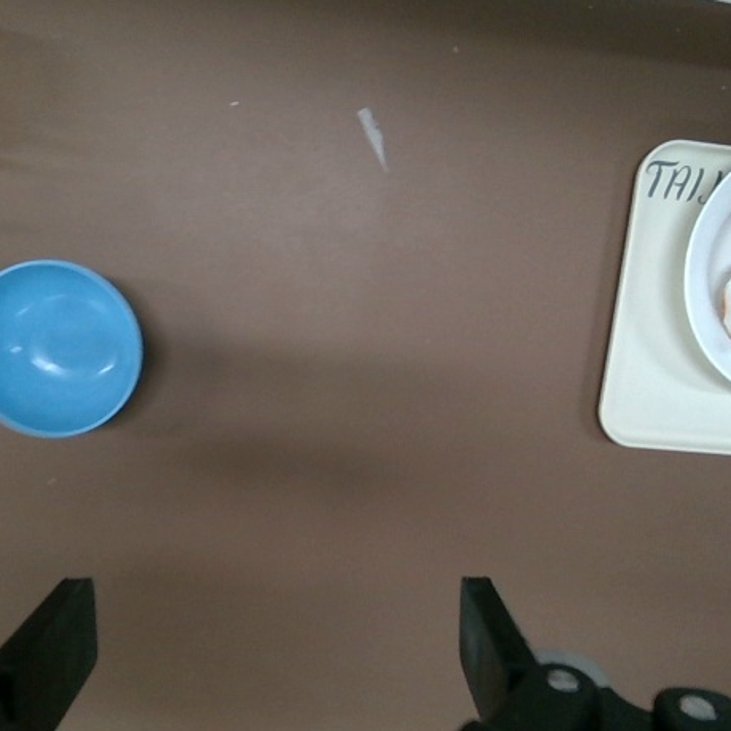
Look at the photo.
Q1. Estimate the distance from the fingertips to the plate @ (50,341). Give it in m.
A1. 0.407

